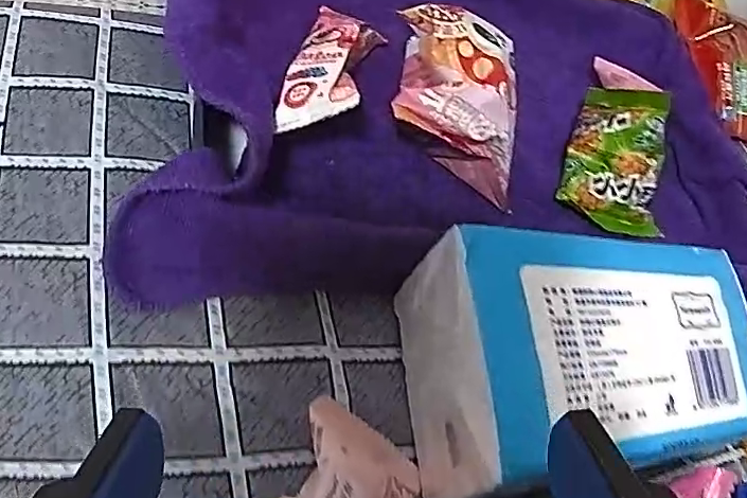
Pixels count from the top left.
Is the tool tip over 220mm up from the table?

No.

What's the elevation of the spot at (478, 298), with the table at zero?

It's 55mm up.

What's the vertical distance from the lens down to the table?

The camera is at 212mm.

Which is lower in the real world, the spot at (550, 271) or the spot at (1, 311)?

It's the spot at (1, 311).

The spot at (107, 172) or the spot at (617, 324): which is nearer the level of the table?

It's the spot at (107, 172).

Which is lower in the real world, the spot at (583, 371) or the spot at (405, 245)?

The spot at (405, 245) is lower.

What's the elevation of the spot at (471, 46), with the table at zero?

It's 56mm up.

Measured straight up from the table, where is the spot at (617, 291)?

It's 57mm up.

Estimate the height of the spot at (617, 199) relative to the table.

It's 22mm up.

